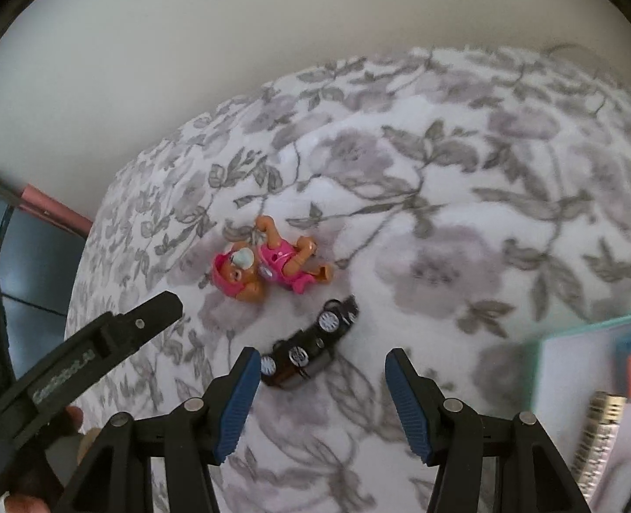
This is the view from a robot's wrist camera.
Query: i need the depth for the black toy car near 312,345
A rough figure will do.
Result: 0.13 metres.
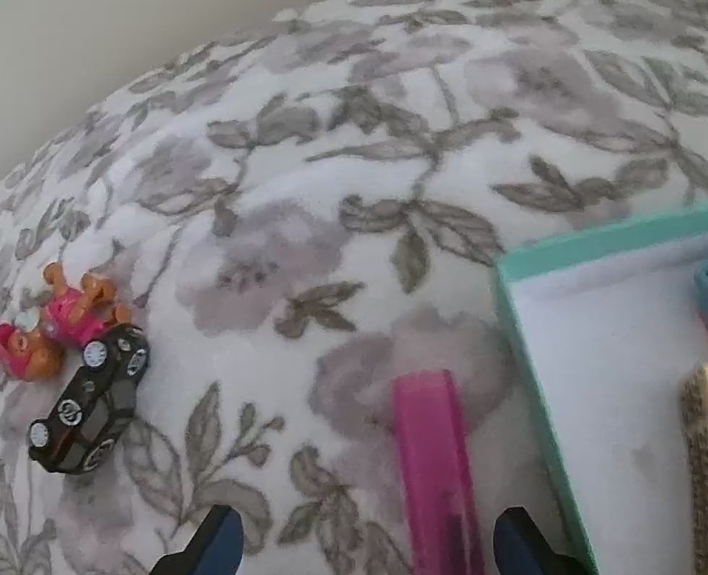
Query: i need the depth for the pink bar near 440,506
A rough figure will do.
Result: 0.11 metres.
